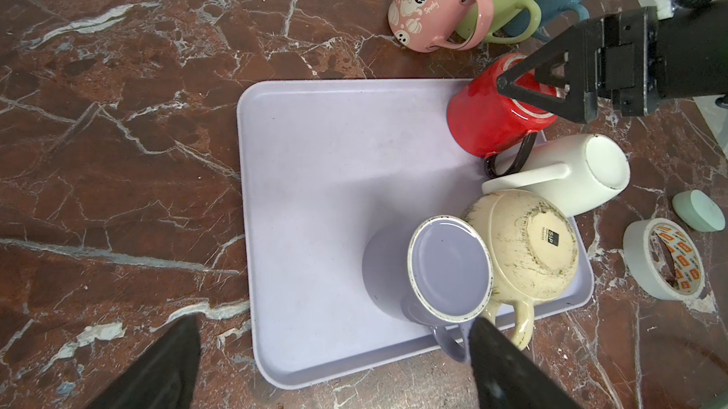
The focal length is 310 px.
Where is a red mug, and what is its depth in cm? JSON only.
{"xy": [492, 121], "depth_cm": 32.8}
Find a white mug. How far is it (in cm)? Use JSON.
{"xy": [577, 168], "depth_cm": 28.2}
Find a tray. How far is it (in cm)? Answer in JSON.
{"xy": [353, 159], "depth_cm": 33.6}
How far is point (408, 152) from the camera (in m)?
0.36
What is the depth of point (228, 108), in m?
0.32
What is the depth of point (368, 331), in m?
0.29
